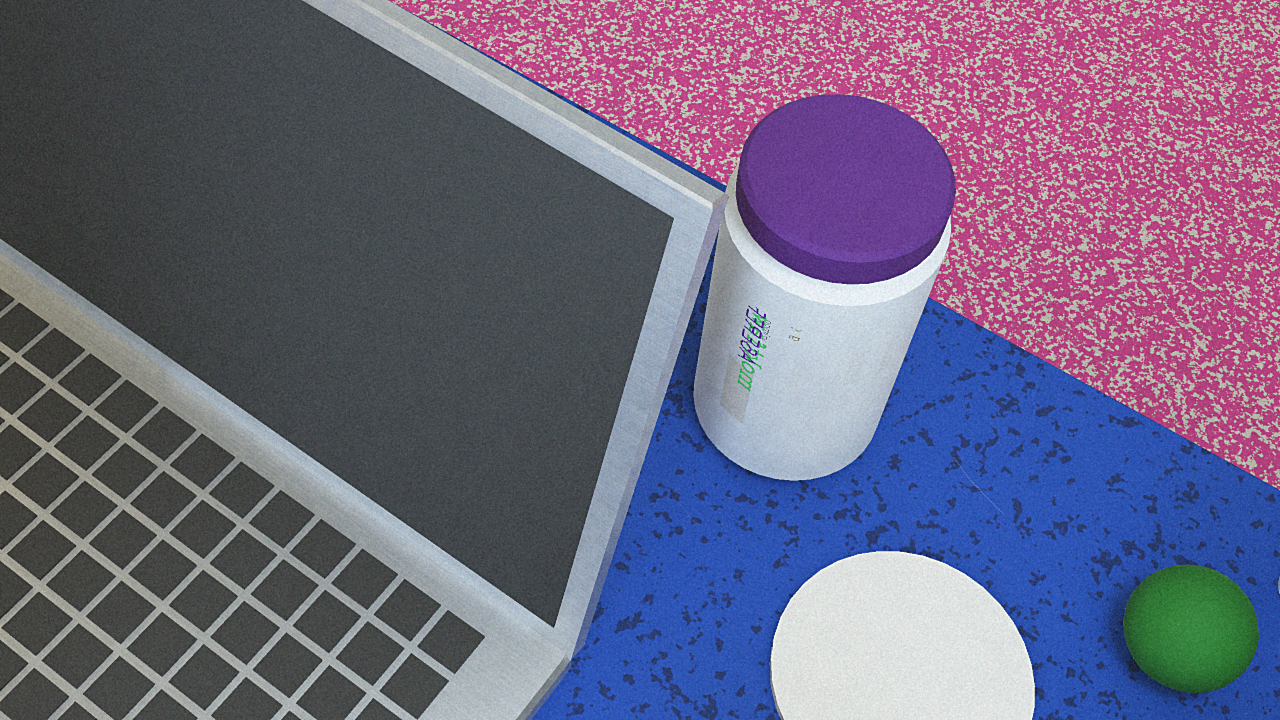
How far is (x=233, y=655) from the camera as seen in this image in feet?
1.508

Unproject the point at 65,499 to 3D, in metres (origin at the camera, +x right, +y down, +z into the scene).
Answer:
(-0.200, 0.049, 0.486)

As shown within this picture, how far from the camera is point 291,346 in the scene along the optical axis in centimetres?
46.2

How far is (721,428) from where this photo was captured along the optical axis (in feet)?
1.657

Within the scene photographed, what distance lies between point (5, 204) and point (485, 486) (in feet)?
0.738

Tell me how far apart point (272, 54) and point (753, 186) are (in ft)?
0.470

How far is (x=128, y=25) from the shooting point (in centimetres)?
42.2

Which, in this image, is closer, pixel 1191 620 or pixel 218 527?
pixel 1191 620

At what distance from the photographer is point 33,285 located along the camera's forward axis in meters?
0.534

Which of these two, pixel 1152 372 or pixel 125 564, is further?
pixel 1152 372

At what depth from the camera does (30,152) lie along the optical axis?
49.0 cm

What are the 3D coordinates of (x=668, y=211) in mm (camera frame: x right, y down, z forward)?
(7, -36, 341)

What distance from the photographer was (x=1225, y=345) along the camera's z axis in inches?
62.34

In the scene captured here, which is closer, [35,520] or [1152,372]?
[35,520]

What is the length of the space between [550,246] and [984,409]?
0.237m

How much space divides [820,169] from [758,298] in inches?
1.73

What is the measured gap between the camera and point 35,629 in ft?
1.509
